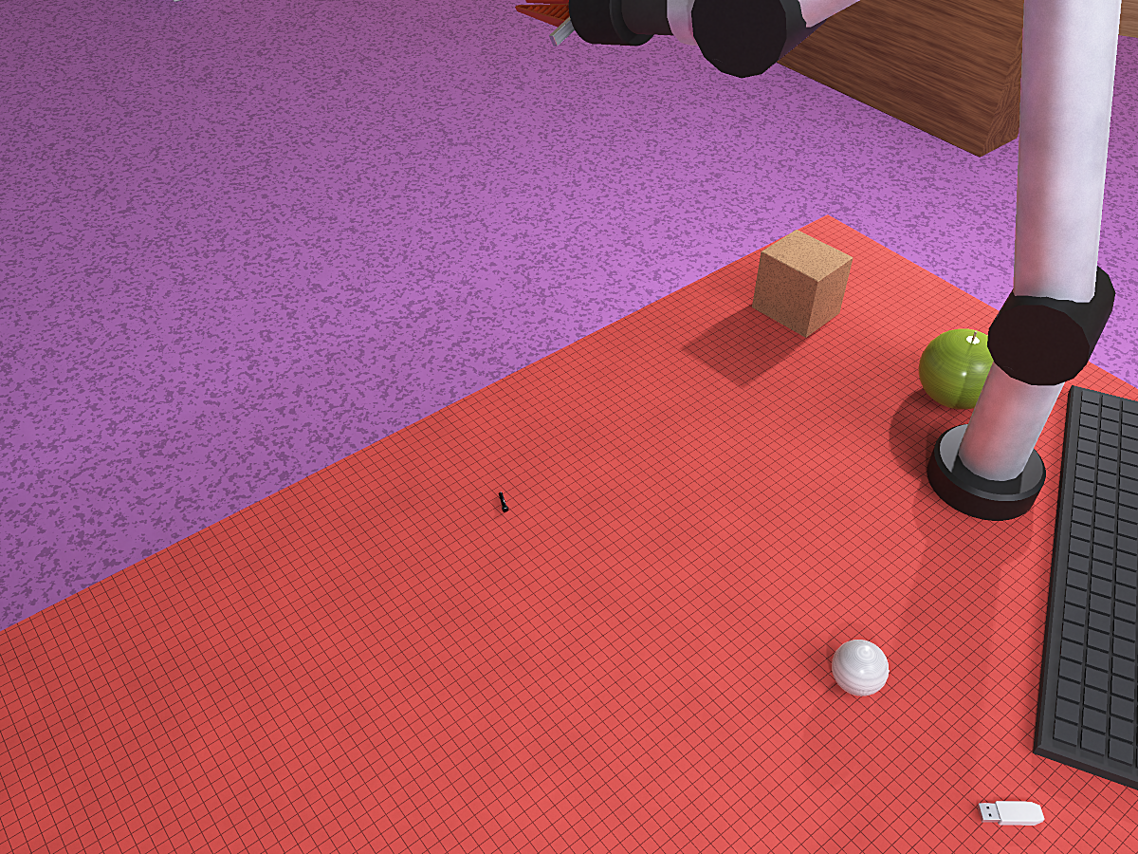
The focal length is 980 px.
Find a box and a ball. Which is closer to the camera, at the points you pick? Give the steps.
Box: pixel (801, 282), depth: about 104.7 cm
Ball: pixel (860, 667), depth: about 74.3 cm
Comparison: 74.3 < 104.7
Answer: ball
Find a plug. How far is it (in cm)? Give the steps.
Location: (1011, 813)
Edge pixels: (979, 813), (1041, 813)
Span in the image = 1041 - 979 = 62 px
True span: about 4.4 cm
Depth = focal length * true span / span in the image = 980 * 4.4 / 62 = 69.5 cm
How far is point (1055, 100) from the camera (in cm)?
66.7
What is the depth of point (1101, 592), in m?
0.819
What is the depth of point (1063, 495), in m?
0.901
